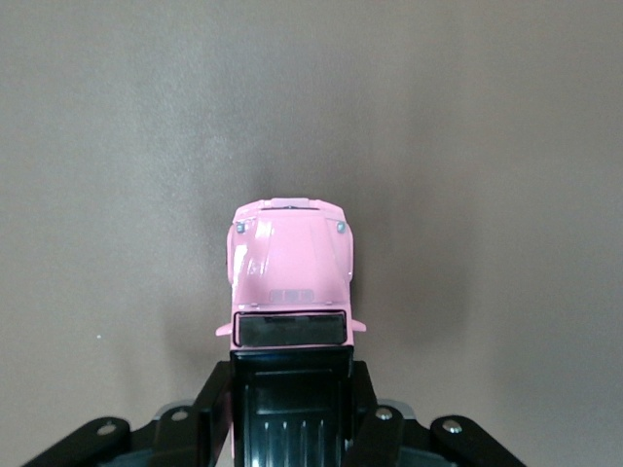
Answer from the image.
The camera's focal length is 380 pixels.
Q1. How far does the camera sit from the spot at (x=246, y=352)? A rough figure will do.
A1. 13 centimetres.

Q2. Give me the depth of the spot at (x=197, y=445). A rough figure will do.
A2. 10 centimetres.

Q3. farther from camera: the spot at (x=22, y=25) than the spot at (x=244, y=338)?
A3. Yes.

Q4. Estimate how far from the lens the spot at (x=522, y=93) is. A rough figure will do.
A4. 18 centimetres.

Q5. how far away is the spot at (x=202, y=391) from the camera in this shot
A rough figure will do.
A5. 13 centimetres.

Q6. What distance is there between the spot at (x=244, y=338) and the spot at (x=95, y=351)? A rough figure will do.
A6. 9 centimetres.

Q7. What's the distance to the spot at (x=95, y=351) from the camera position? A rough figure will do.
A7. 17 centimetres.

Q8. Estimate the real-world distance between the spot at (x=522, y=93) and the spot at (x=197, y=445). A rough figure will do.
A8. 20 centimetres.

